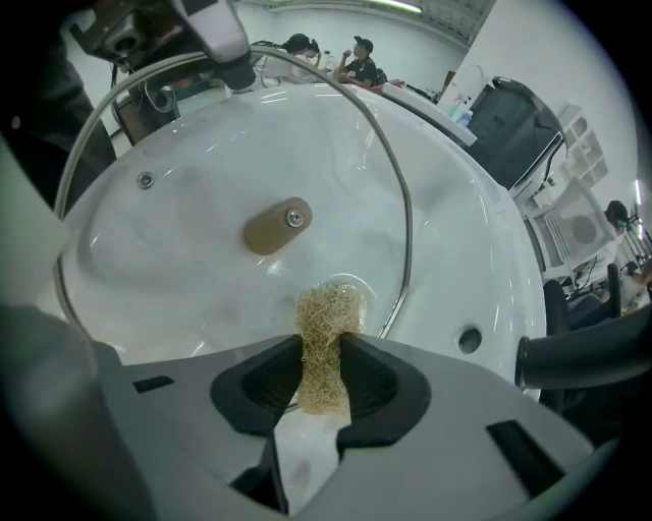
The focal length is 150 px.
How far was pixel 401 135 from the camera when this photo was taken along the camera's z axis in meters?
0.19

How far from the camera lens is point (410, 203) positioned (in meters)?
0.22

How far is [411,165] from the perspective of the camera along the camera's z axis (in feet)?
0.66

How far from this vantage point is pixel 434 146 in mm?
182

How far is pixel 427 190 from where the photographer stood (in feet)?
0.67

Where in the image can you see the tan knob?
(278, 227)

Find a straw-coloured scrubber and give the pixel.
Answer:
(327, 325)

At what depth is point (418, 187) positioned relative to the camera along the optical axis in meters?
0.21

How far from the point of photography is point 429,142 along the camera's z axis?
7.22 inches
